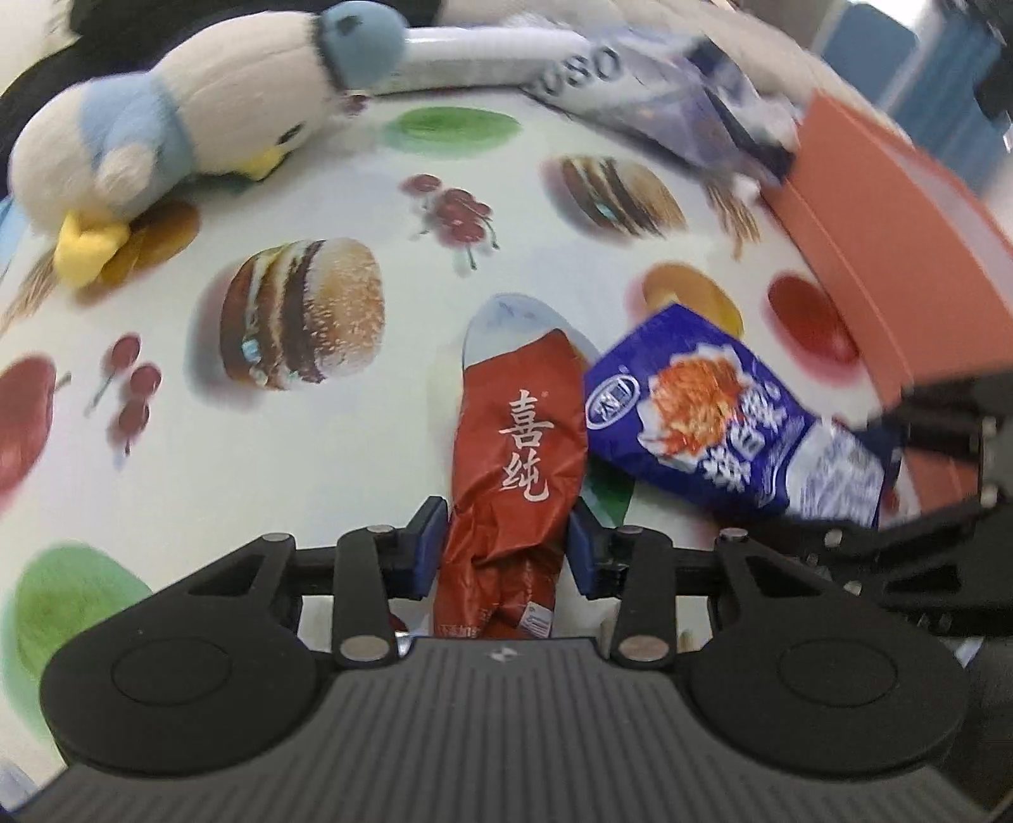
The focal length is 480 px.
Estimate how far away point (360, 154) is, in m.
0.280
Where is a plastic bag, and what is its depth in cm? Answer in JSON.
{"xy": [684, 409], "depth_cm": 18.9}
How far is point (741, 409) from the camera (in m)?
0.190
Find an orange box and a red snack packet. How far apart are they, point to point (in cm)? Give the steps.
Orange box: at (863, 181), depth ≈ 24.0 cm
Red snack packet: at (522, 438), depth ≈ 15.0 cm
Offset in the image plane ≈ 30.3 cm
Depth offset = 24.0 - 15.0 = 9.0 cm
Distance = √(offset in the image plane² + depth offset²) = √(30.3² + 9.0²) = 31.6 cm
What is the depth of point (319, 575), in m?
0.089
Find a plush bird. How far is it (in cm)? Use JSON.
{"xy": [240, 95], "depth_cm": 18.7}
